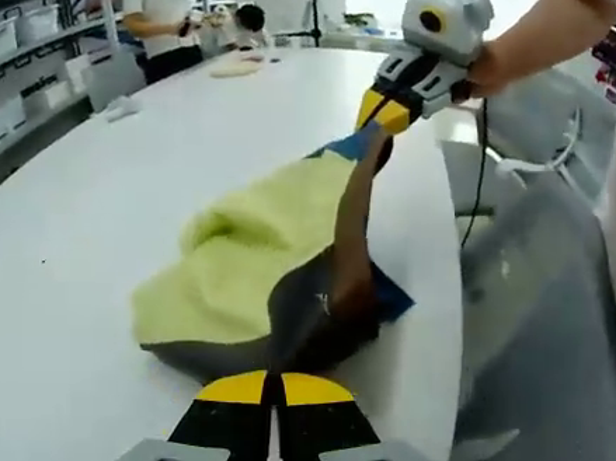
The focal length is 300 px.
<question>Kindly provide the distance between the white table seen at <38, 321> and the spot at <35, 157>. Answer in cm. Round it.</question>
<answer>77 centimeters</answer>
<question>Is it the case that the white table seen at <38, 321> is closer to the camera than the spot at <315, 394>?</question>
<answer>no</answer>
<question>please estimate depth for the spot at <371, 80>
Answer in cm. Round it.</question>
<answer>102 centimeters</answer>
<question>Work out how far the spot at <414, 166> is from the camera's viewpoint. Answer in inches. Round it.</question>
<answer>21 inches</answer>
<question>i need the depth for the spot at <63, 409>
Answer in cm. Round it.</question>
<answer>19 centimeters</answer>
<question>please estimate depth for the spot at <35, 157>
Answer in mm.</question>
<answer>657 millimeters</answer>
